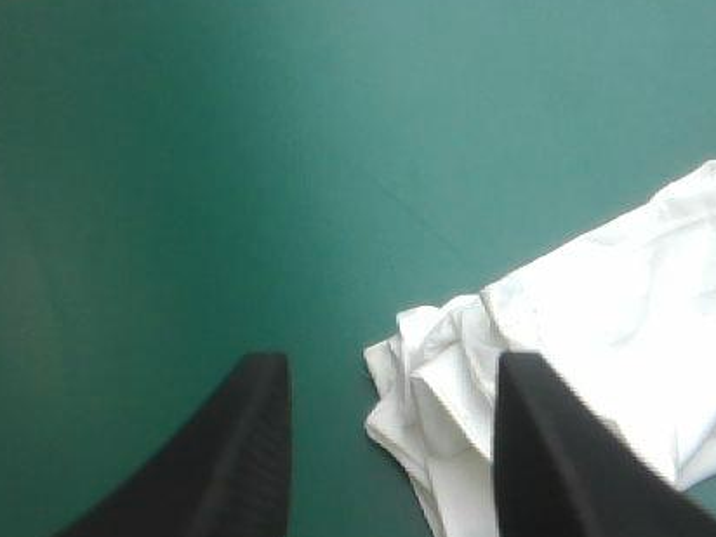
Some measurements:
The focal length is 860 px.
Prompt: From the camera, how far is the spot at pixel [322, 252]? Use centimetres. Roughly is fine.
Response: 51 cm

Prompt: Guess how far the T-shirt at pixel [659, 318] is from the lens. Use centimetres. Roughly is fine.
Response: 47 cm

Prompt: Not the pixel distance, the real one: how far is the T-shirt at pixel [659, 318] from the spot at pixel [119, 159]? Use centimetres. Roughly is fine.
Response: 34 cm

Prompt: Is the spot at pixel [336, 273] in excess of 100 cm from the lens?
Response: nope

